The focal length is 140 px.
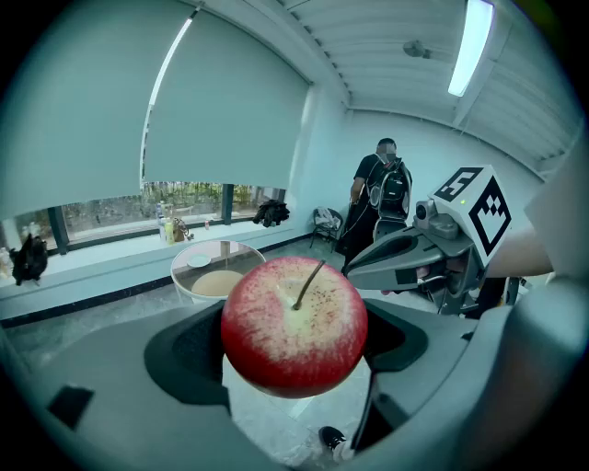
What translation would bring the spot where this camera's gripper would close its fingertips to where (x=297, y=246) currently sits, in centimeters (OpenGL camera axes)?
(4.9, -15.3, -244.0)

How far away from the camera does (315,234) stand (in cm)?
323.0

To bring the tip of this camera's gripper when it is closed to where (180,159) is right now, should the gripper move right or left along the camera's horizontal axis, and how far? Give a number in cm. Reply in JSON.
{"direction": "left", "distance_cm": 101.5}

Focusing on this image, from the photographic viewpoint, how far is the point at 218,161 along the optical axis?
1234 millimetres

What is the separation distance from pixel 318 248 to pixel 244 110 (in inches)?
95.80

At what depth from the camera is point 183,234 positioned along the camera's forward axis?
3.585 feet

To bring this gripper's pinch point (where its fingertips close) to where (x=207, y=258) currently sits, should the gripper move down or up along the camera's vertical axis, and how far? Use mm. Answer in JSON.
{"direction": "down", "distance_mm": 106}

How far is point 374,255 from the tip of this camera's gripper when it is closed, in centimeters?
9.2

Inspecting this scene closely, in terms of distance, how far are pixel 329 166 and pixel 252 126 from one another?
71.76 inches

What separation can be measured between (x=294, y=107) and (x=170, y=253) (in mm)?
2423

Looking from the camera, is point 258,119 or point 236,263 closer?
point 236,263

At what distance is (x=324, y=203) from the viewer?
3.054 metres

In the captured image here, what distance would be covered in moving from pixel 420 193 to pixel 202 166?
11.245ft

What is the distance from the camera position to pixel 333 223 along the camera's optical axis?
268.3 cm

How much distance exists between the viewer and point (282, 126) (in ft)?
5.415

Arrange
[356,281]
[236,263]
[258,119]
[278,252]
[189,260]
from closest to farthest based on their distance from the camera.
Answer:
[356,281]
[189,260]
[236,263]
[258,119]
[278,252]

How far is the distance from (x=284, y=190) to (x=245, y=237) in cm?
114.1

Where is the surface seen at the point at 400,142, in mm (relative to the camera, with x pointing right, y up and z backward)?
(2101, 1843, -2050)

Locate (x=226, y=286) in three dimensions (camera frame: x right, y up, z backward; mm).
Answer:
(-389, -298, -727)

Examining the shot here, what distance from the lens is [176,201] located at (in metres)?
1.205

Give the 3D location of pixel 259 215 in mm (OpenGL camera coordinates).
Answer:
(-510, 284, -2003)

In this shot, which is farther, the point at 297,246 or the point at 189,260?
the point at 297,246

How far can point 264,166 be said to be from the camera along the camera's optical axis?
1.726 meters

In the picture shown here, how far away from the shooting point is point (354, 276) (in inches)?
5.32

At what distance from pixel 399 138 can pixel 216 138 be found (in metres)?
3.157

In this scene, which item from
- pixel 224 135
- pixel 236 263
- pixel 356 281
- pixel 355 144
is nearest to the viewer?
pixel 356 281

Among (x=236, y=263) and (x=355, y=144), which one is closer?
(x=236, y=263)
